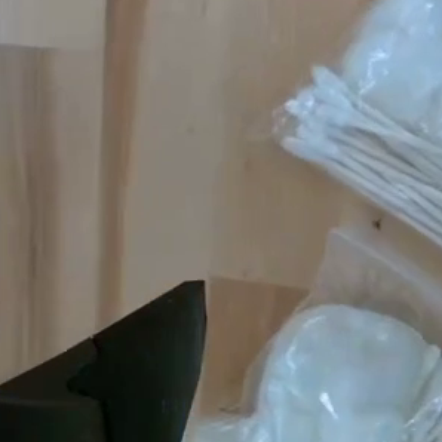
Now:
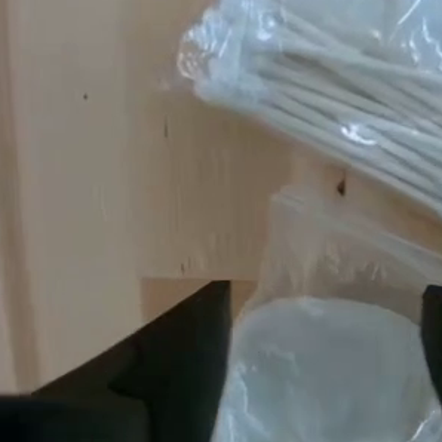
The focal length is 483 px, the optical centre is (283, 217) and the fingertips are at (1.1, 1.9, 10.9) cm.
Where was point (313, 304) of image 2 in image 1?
[349, 311]
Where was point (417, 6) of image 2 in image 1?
out of view
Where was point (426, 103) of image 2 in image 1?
out of view
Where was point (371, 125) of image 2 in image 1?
[409, 185]
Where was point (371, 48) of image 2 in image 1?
[418, 132]
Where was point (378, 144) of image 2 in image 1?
[413, 199]
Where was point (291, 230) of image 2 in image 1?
[339, 254]
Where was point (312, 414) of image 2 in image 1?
[341, 392]
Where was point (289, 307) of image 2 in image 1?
[331, 312]
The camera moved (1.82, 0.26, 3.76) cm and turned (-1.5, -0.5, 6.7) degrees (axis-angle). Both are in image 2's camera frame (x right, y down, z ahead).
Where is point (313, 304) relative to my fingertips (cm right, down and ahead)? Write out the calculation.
Match in image 1: (349, 311)
Lens distortion: small
With the camera's turn undone = (349, 311) rotated by (1.5, 0.5, -6.7) degrees = (363, 290)
Shift in x = 363 - 313 = 50 px
Pixels from centre = 363 - 283 = 80 px
Depth = (focal length * move right - pixels from centre * move ahead) / shift = (483 * 1.82 - 80 * 3.76) / 50 = (879.06 - 300.8) / 50 = 578.26 / 50 = 11.6 cm
Right of the camera = (x - centre x) * depth / focal length = (313 - 283) * 11.6 / 483 = 0.7 cm
Down from the camera = (y - centre y) * depth / focal length = (304 - 217) * 11.6 / 483 = 2.1 cm
From the fingertips = (right, down, depth) - fingertips = (0.7, 2.1, 11.6) - (1.1, 1.9, 10.9) = (-0.4, 0.2, 0.7) cm
If I closed now, would that point be between the fingertips? maybe
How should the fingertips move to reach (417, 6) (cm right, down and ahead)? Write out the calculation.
Match in image 1: out of view, so can't triangulate
Depth: about 9.4 cm
Right of the camera = (x - centre x) * depth / focal length = (417 - 283) * 9.4 / 483 = 2.6 cm
Down from the camera = (y - centre y) * depth / focal length = (6 - 217) * 9.4 / 483 = -4.1 cm
From the fingertips = (right, down, depth) - fingertips = (2.6, -4.1, 9.4) - (1.1, 1.9, 10.9) = (1.5, -6.0, -1.5) cm
If I closed now, would that point be between the fingertips? no
